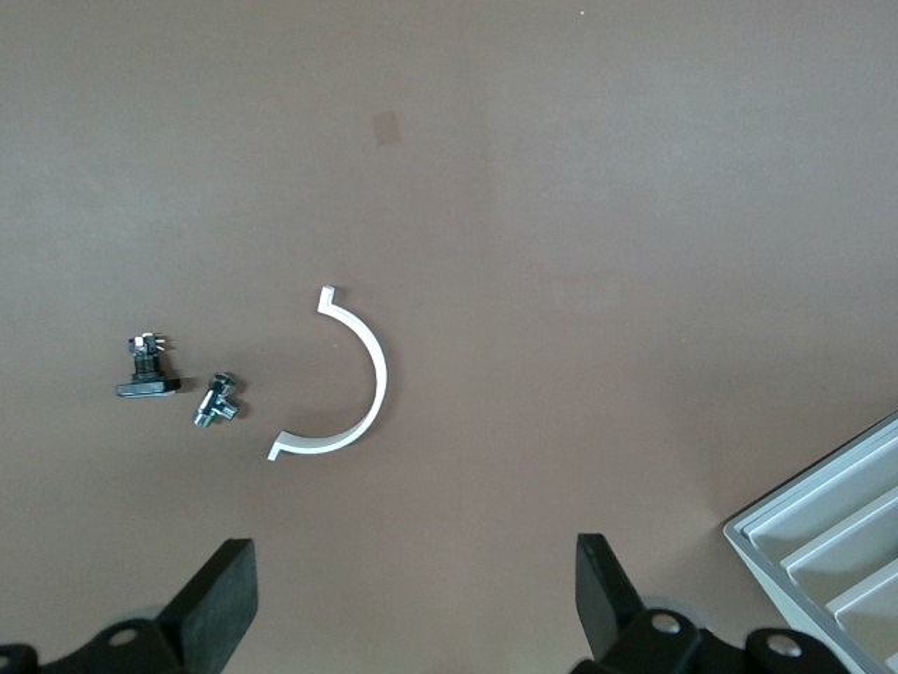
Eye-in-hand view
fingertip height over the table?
0.415 meters.

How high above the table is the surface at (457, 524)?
0.000 meters.

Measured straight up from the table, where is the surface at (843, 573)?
0.117 meters.

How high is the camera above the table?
0.565 meters.

